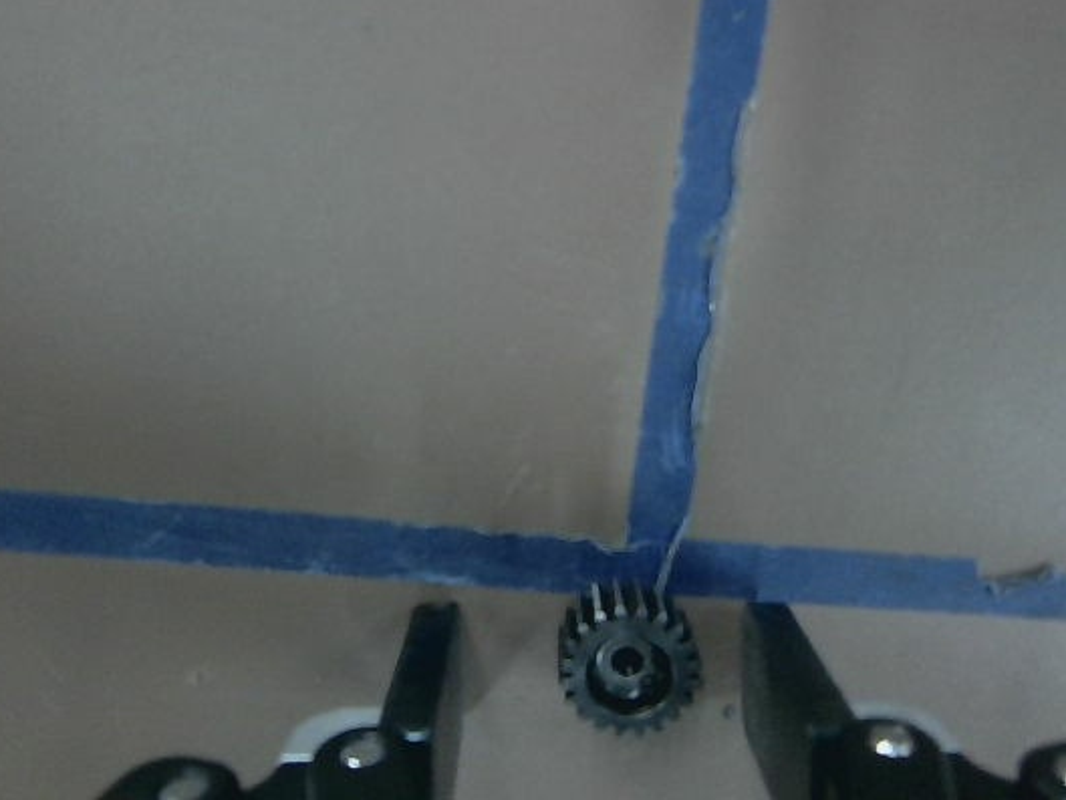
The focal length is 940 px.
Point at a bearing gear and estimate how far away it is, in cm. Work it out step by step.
Pixel: (627, 647)
Endpoints: (629, 585), (629, 728)
Apparent size = 728 - 585 = 143 px
Real size ≈ 2.2 cm
Depth = focal length · real size / apparent size = 940 · 2.2 / 143 = 14.5 cm
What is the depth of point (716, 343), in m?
0.151
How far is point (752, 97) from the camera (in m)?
0.141
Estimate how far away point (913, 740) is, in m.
0.102
